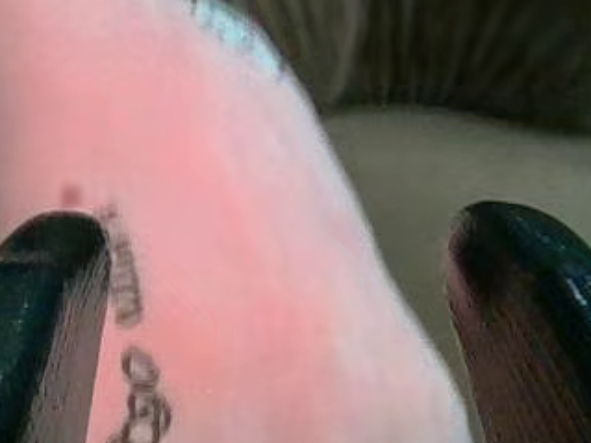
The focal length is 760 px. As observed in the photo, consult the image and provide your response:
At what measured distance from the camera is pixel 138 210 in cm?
34.9

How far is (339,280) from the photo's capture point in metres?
0.390

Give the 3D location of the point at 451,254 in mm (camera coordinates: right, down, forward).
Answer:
(22, 5, 109)

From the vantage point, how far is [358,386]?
1.167 ft

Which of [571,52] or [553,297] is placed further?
[571,52]

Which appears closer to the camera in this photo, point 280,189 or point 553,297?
point 553,297

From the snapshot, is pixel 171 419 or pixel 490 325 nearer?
pixel 490 325

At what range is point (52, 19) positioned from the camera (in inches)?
15.62

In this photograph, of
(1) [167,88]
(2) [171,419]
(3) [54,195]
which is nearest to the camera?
(2) [171,419]

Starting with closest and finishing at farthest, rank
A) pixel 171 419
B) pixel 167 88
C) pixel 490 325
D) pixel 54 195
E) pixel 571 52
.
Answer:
pixel 490 325
pixel 171 419
pixel 54 195
pixel 167 88
pixel 571 52

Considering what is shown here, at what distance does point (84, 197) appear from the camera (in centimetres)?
34.7

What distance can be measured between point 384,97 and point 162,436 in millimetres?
518

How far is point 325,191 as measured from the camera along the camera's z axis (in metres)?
0.436

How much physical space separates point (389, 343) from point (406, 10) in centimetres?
40.6

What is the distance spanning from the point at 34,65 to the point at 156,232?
12.0 centimetres

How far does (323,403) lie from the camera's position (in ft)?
1.116

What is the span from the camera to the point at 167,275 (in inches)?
13.06

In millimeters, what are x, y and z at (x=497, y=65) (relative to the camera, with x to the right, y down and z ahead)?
(187, -146, 718)

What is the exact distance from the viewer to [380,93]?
0.749 meters

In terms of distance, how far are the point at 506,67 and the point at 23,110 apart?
0.487m

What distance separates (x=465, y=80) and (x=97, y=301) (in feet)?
2.237

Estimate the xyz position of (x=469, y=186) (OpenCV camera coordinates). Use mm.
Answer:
(144, -30, 651)

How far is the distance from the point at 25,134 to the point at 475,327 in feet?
1.033
